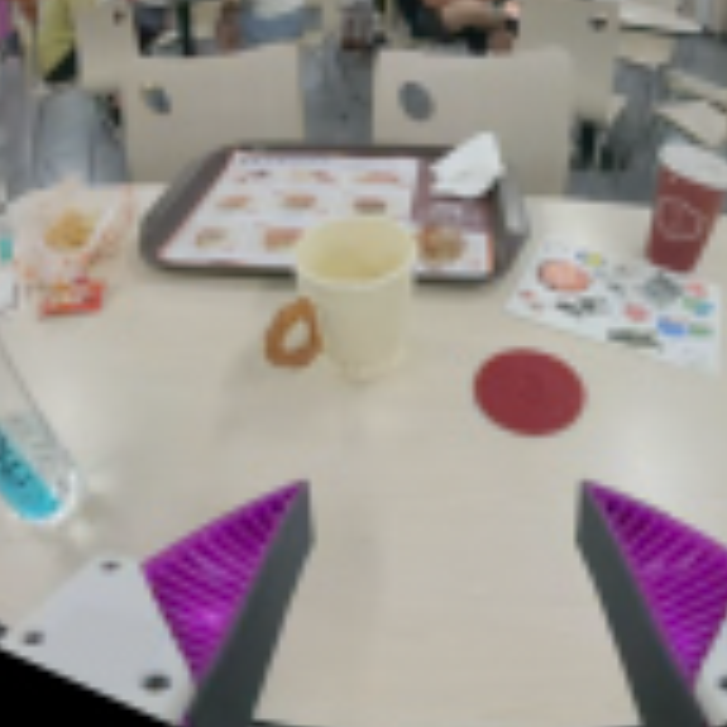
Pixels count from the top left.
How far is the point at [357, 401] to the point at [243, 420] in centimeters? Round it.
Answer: About 9 cm.
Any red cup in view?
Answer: Yes.
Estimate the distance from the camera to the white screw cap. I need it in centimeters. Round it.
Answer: Not in frame.
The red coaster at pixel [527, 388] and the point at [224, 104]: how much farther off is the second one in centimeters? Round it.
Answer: About 42 cm.
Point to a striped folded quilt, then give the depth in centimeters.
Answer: Striped folded quilt not visible.
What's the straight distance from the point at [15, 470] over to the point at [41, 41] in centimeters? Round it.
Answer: About 281 cm.
